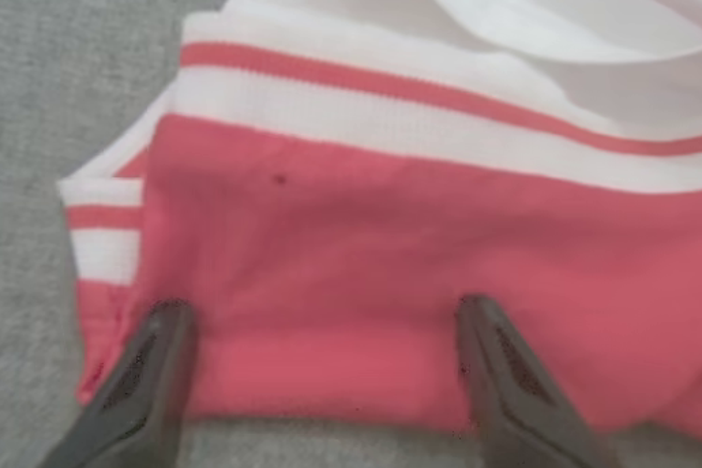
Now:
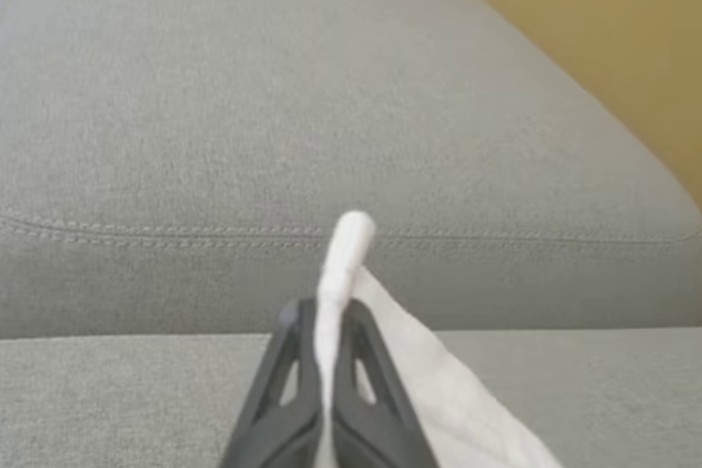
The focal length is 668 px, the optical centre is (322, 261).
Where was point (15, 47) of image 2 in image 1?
out of view
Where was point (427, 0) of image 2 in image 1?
out of view
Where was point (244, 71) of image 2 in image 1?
out of view
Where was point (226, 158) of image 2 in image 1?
out of view
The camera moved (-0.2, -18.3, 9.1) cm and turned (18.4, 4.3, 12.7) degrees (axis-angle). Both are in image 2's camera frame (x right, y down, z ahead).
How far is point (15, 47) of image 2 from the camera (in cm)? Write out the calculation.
Same point in image 1: out of view, so can't triangulate
Depth by eye ≈ 45.9 cm
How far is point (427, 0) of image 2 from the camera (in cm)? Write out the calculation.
Same point in image 1: out of view, so can't triangulate
Depth by eye ≈ 68.6 cm
